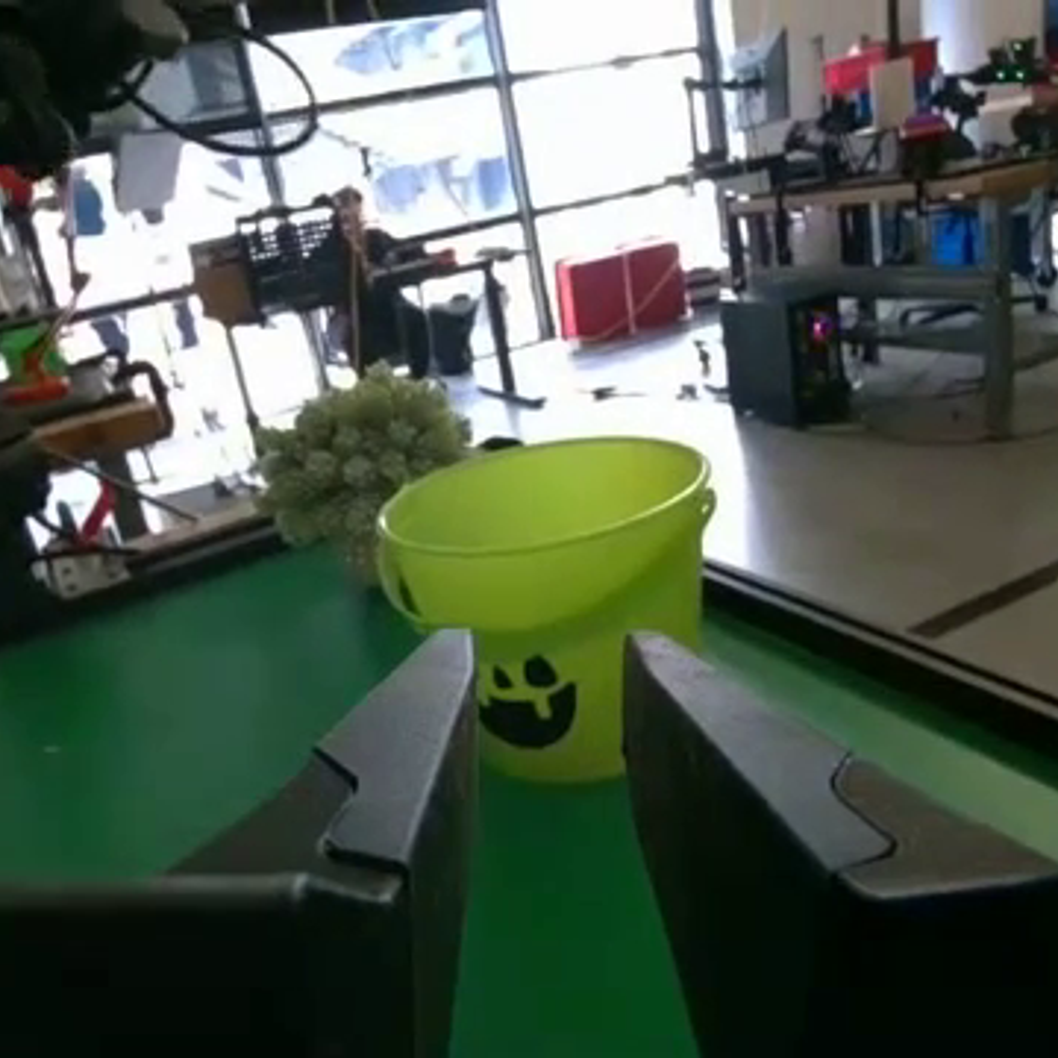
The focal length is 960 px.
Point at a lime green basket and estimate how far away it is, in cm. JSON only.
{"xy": [545, 601], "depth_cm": 32.8}
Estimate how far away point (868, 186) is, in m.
2.420
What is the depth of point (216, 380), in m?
3.440
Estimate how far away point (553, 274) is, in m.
3.625
